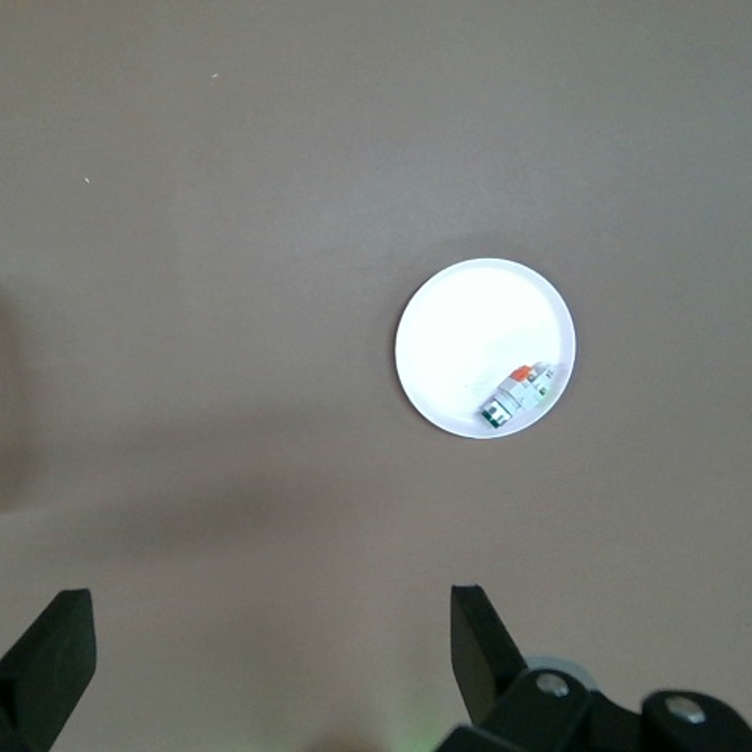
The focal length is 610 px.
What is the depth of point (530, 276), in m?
0.613
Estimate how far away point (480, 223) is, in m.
0.620
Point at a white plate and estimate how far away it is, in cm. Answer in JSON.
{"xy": [488, 317], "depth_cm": 62.6}
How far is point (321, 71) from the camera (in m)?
0.603
